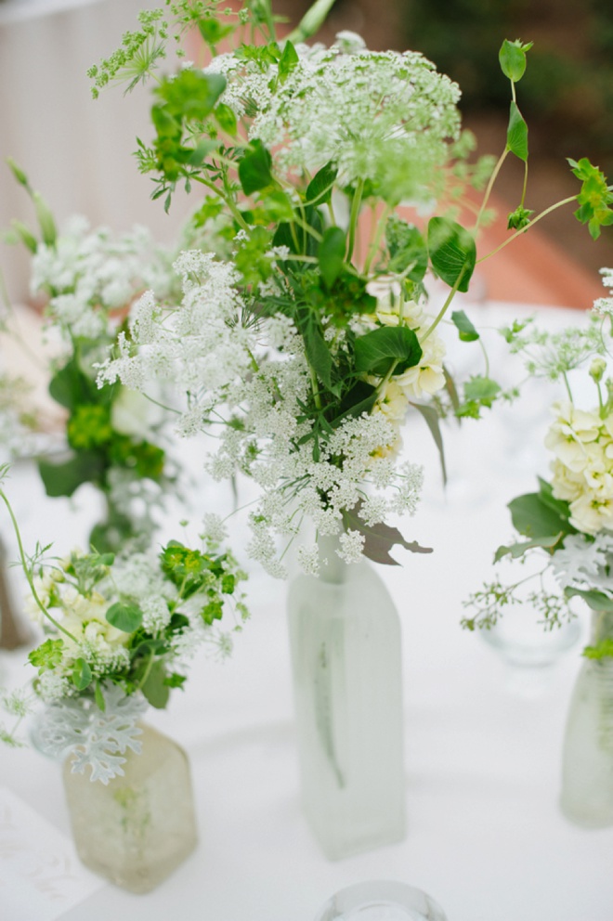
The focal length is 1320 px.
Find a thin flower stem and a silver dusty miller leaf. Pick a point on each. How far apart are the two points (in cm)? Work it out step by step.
Thin flower stem: at (528, 227), depth ≈ 73.3 cm
Silver dusty miller leaf: at (93, 732), depth ≈ 80.8 cm
Gap across the image ≈ 39.0 cm
Depth gap = 80.8 - 73.3 = 7.5 cm
Straight-line distance = sqrt(gap across the image^2 + depth gap^2) = sqrt(39.0^2 + 7.5^2) = 39.7 cm
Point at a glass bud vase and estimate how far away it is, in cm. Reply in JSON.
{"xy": [349, 705], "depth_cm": 86.3}
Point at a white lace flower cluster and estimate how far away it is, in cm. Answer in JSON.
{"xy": [273, 408], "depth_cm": 75.7}
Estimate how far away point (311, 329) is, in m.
0.72
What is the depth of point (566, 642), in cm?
103.1
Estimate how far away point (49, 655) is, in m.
0.78
